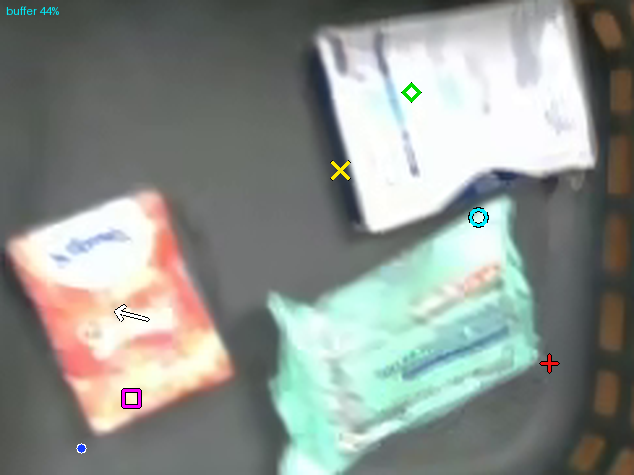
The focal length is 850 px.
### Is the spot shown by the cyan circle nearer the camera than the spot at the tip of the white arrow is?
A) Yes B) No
B

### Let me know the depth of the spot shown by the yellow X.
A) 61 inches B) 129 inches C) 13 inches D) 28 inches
C

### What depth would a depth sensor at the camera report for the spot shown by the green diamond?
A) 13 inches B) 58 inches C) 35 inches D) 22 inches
A

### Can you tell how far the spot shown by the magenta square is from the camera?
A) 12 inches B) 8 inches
A

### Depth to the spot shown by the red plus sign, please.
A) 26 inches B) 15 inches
B

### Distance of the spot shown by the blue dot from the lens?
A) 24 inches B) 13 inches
B

